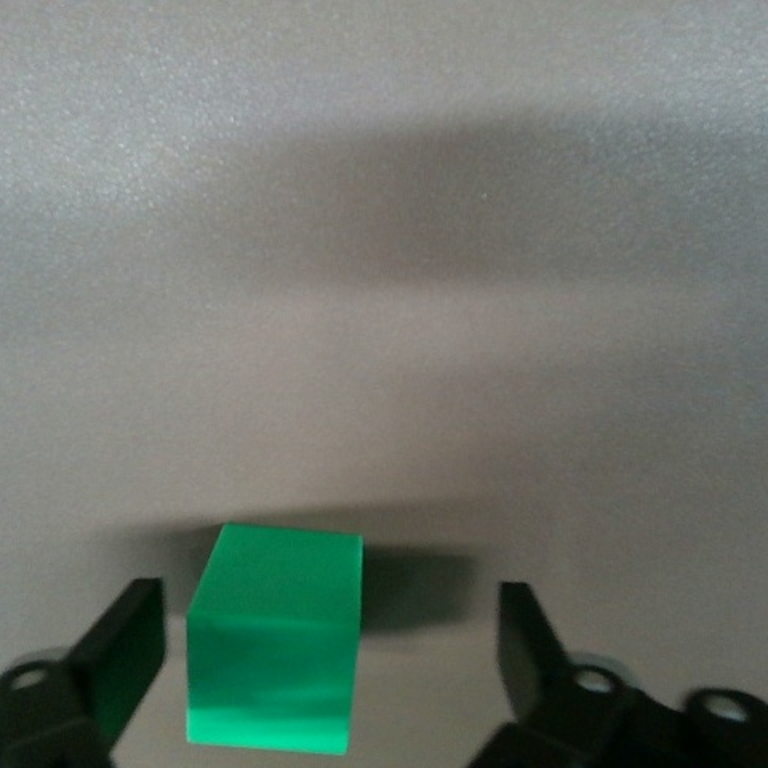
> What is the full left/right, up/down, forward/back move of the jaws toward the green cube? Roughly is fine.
Left 0.01m; up 0.02m; back 0.03m.
